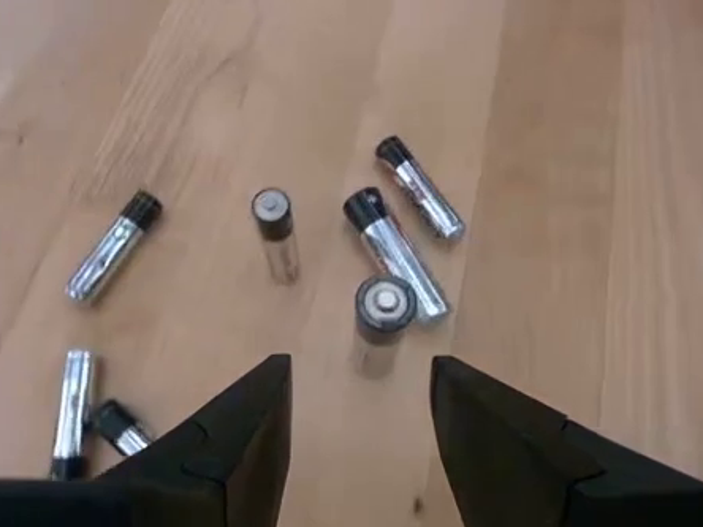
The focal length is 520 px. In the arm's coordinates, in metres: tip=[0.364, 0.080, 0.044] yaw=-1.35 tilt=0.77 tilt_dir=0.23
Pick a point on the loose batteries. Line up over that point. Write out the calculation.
Loose batteries: at (385, 301)
Where the gripper would land: (358, 420)
Error right in the picture ≈ 0.005 m
Error up in the picture ≈ 0.018 m
Picture right, in the arm's axes = (cos(yaw), sin(yaw)) = (cos(-1.35), sin(-1.35)) = (0.219, -0.976)
Picture up, in the arm's axes = (-sin(yaw), cos(yaw)) = (0.976, 0.219)
Move = error right × picture right + error up × picture up = 0.005 × (0.219, -0.976) + 0.018 × (0.976, 0.219) = (0.019, -0.001) m
Target = tip + move = (0.364, 0.080) + (0.019, -0.001) = (0.383, 0.079) m
Length of the move = √(0.019² + (-0.001)²) = 0.019 m
Lined up before moving (within 0.02 m)? 0.019 < 0.02, so yes
